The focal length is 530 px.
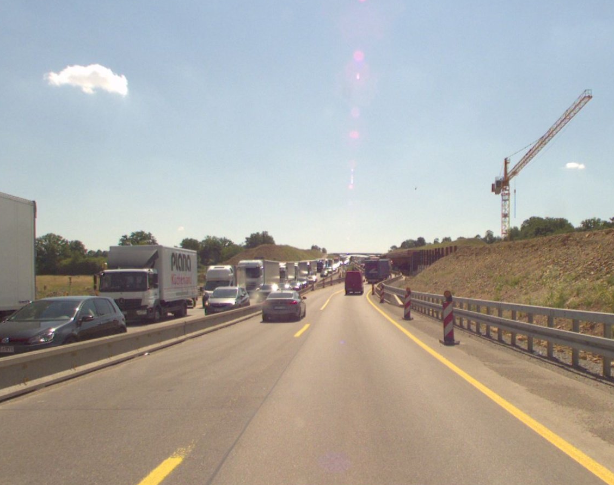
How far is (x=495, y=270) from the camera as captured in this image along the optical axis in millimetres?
39981

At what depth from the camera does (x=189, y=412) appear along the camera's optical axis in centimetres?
673

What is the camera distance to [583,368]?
10.1 metres

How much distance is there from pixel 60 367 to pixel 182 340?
6.64m

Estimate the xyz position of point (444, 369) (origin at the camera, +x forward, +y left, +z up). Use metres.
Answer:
(9.80, -2.67, -2.42)

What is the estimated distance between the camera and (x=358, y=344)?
14646mm

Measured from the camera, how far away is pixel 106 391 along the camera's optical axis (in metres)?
8.32

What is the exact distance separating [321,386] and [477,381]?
2643 millimetres

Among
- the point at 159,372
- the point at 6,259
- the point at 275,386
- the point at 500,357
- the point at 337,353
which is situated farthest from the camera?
the point at 6,259

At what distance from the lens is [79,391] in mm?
8397

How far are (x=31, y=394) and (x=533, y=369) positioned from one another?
28.7 ft

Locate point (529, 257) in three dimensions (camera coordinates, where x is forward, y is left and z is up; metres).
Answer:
(36.90, -16.16, -1.08)

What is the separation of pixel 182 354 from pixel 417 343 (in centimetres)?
635

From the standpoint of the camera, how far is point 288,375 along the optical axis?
9.45 m

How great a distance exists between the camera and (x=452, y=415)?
615 cm

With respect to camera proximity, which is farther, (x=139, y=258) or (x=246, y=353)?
(x=139, y=258)

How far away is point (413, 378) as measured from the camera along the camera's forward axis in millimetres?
9025

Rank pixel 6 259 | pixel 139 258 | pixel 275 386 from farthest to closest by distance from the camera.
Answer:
pixel 139 258 > pixel 6 259 > pixel 275 386

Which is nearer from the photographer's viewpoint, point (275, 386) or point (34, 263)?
point (275, 386)

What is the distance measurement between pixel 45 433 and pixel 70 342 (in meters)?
5.91

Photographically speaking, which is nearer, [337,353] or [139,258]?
[337,353]

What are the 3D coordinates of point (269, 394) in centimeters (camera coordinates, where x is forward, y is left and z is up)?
(776, 53, -224)

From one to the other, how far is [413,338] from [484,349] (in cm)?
307
